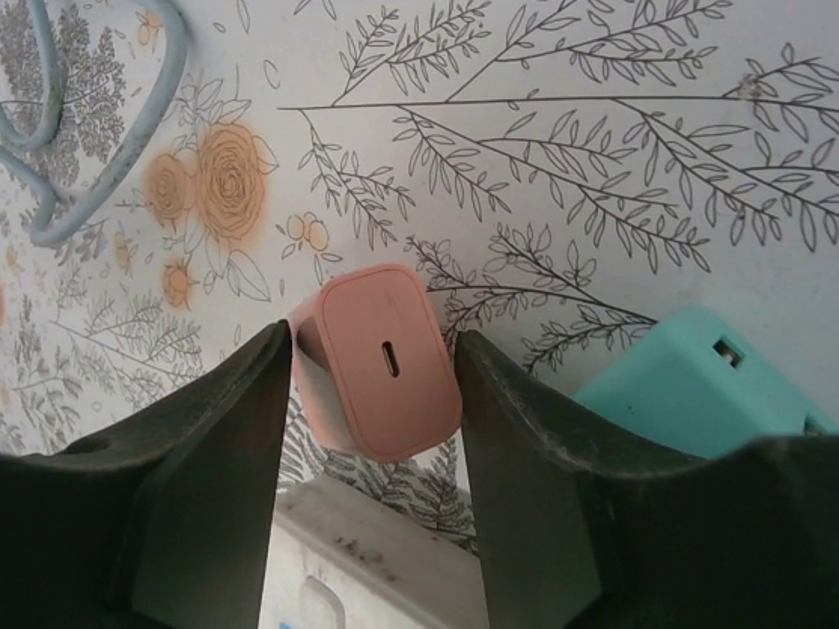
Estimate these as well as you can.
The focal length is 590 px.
Q: Give the straight-line distance between the teal block at (693, 387) and the tool tip. (in cm) Round it.
A: 7 centimetres
